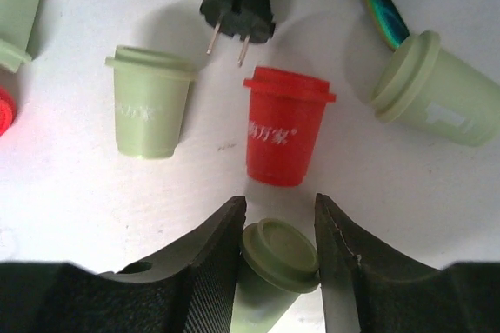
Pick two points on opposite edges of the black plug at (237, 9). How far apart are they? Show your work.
Actual size ≈ 2.8 cm
Endpoints: (200, 11), (270, 9)
Apparent size = √((270 − 200)² + (11 − 9)²) = 70 px
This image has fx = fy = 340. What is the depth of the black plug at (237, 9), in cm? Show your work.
Distance = focal length × actual size ÷ apparent size = 340 × 2.8 ÷ 70 = 13.6 cm
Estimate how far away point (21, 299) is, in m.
0.032
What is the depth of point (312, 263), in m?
0.127
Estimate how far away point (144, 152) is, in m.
0.140
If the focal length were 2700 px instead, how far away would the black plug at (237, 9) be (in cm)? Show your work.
Distance = focal length × actual size ÷ apparent size = 2700 × 2.8 ÷ 70 = 108.0 cm
